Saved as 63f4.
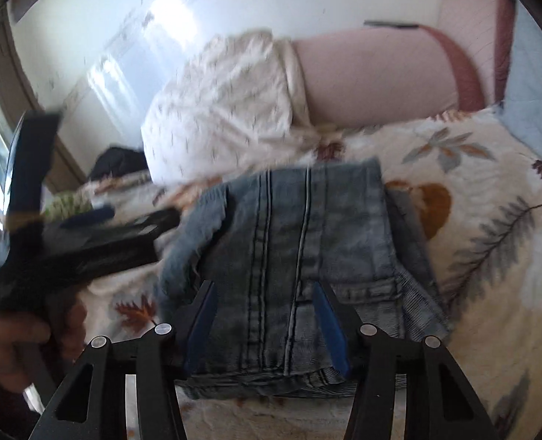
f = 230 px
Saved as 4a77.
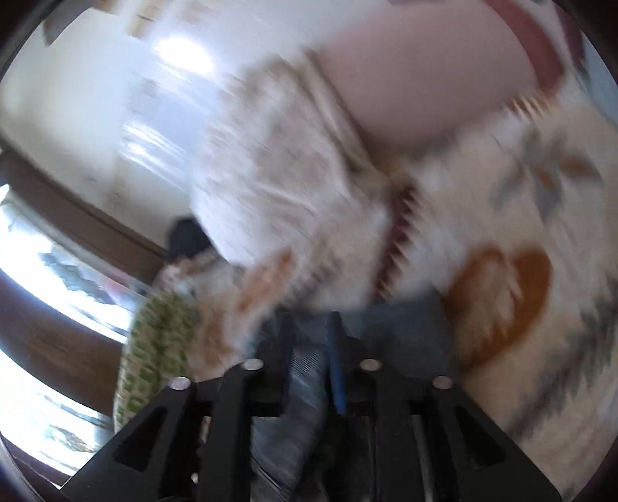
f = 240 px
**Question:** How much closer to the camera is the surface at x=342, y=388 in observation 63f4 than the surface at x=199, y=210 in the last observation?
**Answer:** 39.0 cm

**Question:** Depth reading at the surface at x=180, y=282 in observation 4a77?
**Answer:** around 69.1 cm

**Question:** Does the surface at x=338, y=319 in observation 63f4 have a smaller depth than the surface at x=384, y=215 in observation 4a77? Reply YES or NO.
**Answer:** YES

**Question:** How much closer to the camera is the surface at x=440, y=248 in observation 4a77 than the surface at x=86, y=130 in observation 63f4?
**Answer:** 62.5 cm

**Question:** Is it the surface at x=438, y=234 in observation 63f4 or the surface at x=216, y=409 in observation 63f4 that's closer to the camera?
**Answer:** the surface at x=216, y=409 in observation 63f4

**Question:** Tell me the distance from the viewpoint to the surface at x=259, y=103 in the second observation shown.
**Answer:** around 34.1 cm

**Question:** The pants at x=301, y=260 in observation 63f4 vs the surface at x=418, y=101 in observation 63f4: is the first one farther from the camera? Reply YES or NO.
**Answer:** NO

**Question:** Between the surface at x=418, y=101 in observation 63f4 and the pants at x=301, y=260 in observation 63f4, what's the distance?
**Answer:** around 43.6 cm

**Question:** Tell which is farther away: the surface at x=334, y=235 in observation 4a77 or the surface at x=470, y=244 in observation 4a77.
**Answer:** the surface at x=334, y=235 in observation 4a77

